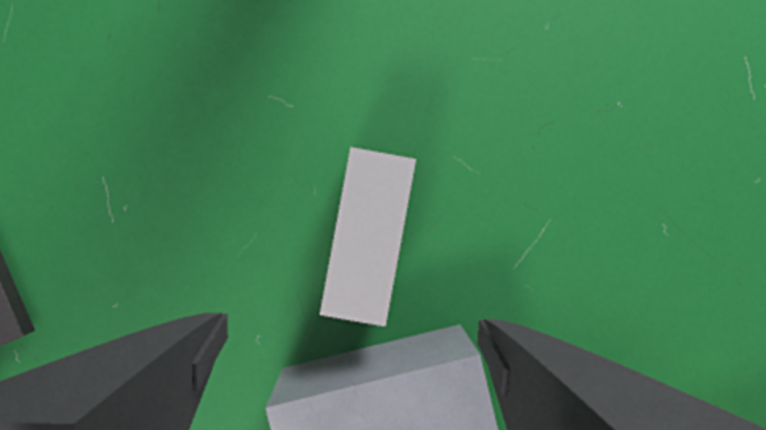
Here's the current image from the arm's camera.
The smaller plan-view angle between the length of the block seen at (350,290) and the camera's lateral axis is 80 degrees.
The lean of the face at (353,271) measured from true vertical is 90 degrees.
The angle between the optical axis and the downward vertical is 5 degrees.
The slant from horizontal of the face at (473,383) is 0 degrees.
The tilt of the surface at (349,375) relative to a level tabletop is 90 degrees.
